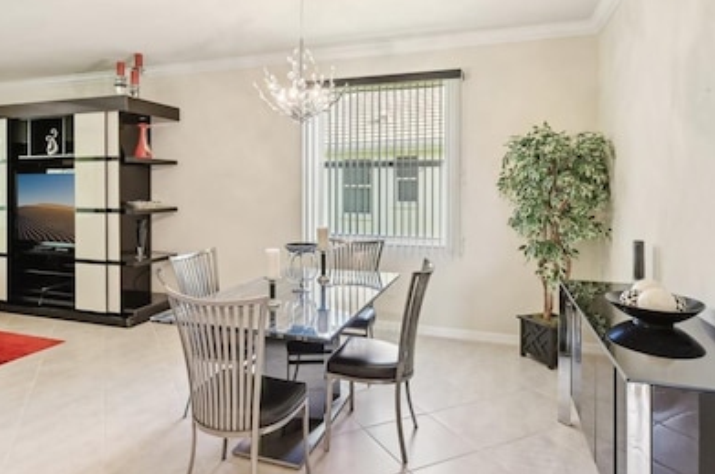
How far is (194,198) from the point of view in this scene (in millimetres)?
5605

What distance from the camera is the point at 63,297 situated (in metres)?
5.55

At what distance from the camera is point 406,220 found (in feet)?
16.0

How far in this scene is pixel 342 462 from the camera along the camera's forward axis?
2743 millimetres

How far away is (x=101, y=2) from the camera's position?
3588mm

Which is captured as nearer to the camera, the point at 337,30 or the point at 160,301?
the point at 337,30

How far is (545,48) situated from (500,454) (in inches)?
130

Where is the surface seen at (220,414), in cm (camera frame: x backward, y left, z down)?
(-224, 60, 76)

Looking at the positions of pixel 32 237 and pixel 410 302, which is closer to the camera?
pixel 410 302

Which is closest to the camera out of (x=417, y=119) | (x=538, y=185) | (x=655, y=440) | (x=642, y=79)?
(x=655, y=440)

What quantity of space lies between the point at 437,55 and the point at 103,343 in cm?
400

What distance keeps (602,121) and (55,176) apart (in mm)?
5501

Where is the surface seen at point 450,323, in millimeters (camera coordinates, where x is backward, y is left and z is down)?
(-4914, -835, 771)

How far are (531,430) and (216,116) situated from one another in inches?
164

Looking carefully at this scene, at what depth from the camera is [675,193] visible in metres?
2.62

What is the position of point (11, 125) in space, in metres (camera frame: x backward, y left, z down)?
(-5.52, 3.96, -1.28)

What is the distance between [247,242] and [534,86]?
3.16m

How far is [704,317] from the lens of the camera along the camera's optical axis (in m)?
2.28

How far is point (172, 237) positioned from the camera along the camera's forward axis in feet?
18.9

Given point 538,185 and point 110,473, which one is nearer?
point 110,473

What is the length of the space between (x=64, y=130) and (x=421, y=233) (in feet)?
13.6

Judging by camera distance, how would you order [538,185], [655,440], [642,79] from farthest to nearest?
[538,185]
[642,79]
[655,440]

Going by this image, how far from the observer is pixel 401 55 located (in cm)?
481
